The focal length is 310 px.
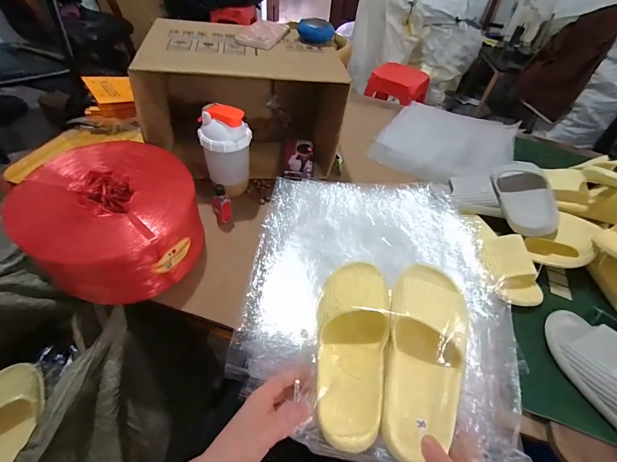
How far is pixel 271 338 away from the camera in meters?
0.47

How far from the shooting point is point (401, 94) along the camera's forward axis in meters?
1.82

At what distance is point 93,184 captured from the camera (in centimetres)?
53.2

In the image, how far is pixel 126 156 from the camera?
1.819 ft

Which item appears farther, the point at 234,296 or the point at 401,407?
the point at 234,296

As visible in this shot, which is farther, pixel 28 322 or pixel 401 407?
pixel 28 322

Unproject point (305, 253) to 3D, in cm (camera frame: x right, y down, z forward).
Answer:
(-0.6, 4.2, 56.7)

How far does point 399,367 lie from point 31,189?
23.98 inches

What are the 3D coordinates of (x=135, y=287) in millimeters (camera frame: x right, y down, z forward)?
(-269, 88, 482)

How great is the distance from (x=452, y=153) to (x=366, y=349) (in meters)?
0.70

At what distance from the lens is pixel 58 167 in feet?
1.74

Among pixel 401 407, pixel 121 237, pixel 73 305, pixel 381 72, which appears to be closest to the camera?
pixel 401 407

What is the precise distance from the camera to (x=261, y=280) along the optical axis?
20.45 inches

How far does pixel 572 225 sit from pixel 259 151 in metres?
0.71

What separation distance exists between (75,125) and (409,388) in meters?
1.00

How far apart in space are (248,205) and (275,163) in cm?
15.0

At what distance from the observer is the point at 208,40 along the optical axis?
0.66 metres

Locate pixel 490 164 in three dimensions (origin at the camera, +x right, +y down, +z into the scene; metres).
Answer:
(0.506, -0.184, 0.857)

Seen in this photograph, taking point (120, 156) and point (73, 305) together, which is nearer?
point (120, 156)

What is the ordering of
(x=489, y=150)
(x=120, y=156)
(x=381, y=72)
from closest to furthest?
(x=120, y=156), (x=489, y=150), (x=381, y=72)

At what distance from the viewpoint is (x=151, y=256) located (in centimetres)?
46.0

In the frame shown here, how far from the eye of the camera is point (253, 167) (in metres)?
0.77

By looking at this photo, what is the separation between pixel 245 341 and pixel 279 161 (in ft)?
1.51
